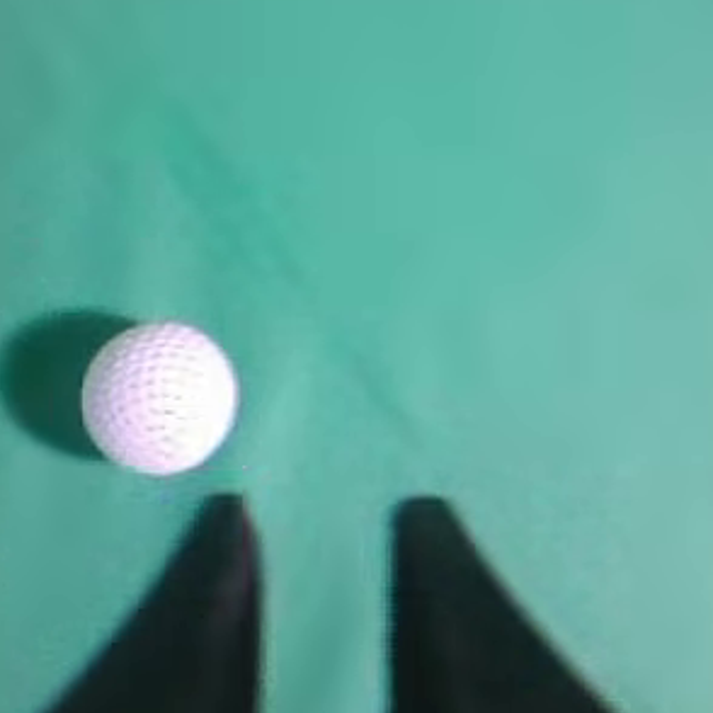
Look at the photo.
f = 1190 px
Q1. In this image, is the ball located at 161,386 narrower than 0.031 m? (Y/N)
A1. N

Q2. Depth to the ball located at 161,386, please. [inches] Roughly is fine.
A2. about 12 in

